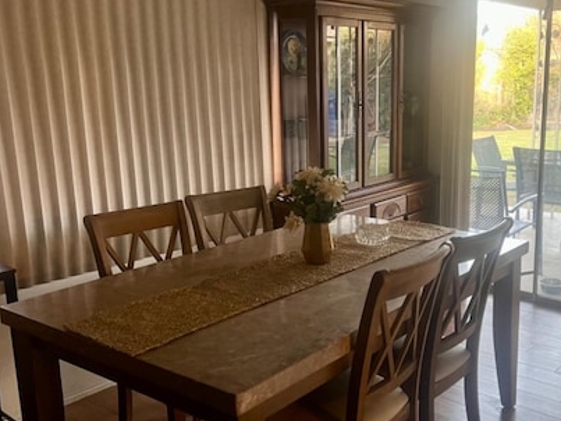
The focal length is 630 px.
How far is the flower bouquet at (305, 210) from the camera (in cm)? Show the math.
Edges: (311, 167), (311, 265)
Actual size ≈ 36.5 cm
Size in the image = 265 - 167 = 98 px
Depth = focal length × actual size / size in the image = 630 × 36.5 / 98 = 234.6 cm
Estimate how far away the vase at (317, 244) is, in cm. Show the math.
Edges: (317, 223), (317, 265)
Actual size ≈ 16.1 cm
Size in the image = 265 - 223 = 42 px
Depth = focal length × actual size / size in the image = 630 × 16.1 / 42 = 241.5 cm
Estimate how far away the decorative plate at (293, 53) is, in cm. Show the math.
Edges: (293, 31), (294, 75)
Actual size ≈ 24.4 cm
Size in the image = √((294 - 293)² + (75 - 31)²) = 44 px
Depth = focal length × actual size / size in the image = 630 × 24.4 / 44 = 349.4 cm
